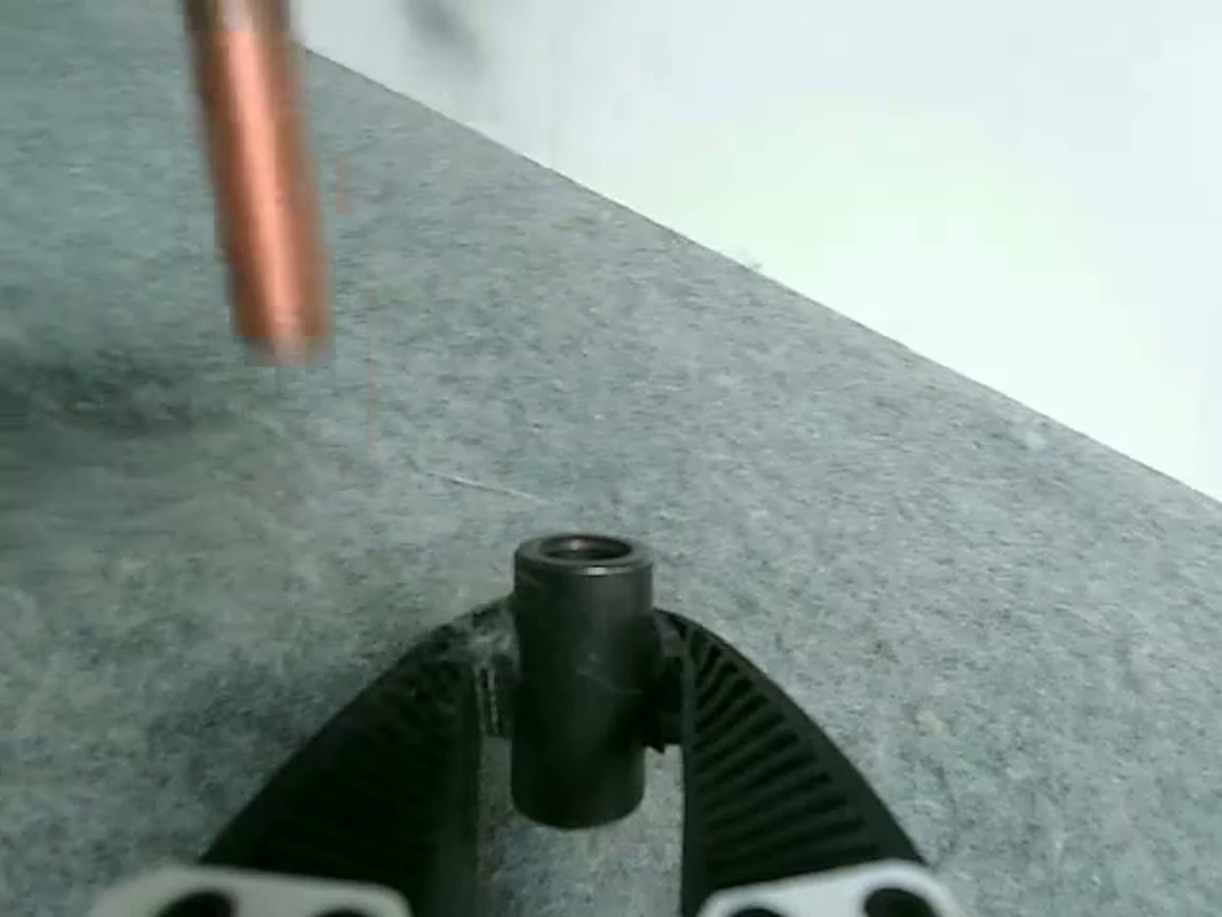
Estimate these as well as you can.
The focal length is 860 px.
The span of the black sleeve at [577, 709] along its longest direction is 4 centimeters.
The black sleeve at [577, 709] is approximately 2 centimeters in width.
